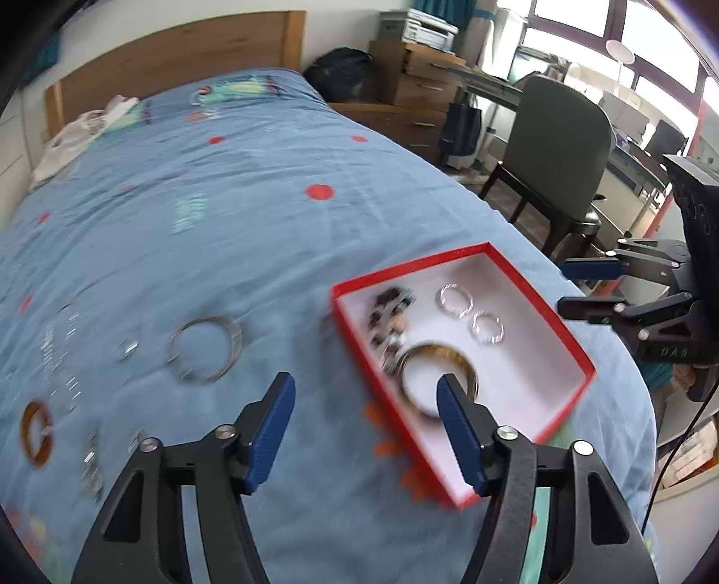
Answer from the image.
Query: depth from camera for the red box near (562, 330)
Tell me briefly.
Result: Close to 24.3 cm.
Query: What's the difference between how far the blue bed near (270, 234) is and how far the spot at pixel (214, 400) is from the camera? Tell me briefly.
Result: 13.0 cm, approximately.
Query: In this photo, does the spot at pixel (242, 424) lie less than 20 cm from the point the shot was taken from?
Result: yes
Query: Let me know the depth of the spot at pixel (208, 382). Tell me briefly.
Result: Roughly 19.8 cm.
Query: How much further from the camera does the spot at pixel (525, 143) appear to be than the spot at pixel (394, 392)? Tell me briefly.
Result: Close to 54.7 cm.
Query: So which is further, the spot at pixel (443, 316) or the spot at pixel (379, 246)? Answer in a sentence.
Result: I think the spot at pixel (379, 246).
